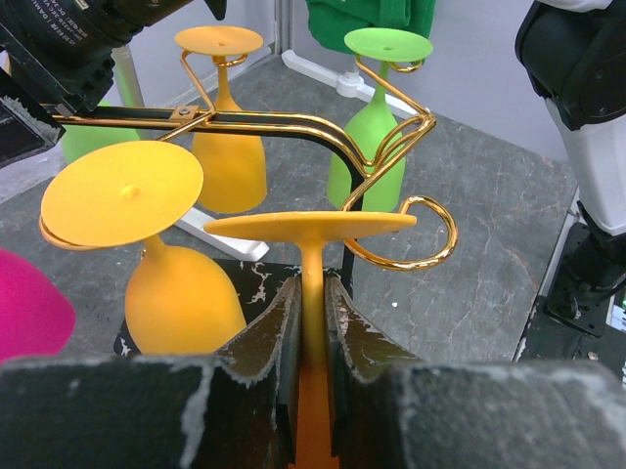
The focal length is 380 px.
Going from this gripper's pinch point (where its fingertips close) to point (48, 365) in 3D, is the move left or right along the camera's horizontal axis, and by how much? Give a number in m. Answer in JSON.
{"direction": "left", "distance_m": 0.022}

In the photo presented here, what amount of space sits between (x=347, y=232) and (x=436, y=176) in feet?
1.901

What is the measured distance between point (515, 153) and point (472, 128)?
0.100 metres

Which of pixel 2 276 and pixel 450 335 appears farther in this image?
pixel 450 335

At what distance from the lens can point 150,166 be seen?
195mm

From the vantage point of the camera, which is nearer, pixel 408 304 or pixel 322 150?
pixel 408 304

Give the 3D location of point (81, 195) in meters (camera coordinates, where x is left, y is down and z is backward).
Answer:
(0.113, -0.018, -0.180)

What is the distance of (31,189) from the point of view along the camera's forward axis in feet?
1.901

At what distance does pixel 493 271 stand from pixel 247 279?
34.0 cm

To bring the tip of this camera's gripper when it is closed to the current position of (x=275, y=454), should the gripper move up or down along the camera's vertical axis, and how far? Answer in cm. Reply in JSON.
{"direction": "down", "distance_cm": 2.1}

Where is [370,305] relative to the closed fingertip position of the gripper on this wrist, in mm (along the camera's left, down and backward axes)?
(-68, 72, -339)

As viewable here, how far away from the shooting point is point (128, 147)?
203mm

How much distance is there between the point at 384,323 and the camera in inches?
18.59

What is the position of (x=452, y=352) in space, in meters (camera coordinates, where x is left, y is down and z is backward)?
(-0.159, 0.141, -0.453)

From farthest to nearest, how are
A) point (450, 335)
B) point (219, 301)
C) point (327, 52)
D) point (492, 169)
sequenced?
point (327, 52)
point (492, 169)
point (450, 335)
point (219, 301)

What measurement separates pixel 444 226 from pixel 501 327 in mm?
173

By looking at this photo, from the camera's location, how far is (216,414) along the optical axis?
0.037m

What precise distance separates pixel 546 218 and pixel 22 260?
2.231 feet

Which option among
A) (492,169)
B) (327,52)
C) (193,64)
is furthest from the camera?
(327,52)

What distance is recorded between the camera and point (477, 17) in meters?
0.692

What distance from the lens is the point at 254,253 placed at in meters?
0.502

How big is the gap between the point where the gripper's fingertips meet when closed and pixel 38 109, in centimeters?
21.8

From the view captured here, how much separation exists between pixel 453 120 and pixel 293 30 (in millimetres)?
447

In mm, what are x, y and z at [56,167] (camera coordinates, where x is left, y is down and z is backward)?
(419, -106, -601)

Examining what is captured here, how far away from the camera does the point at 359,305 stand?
19.20 inches

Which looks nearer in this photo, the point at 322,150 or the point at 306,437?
the point at 306,437

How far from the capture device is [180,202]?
0.591ft
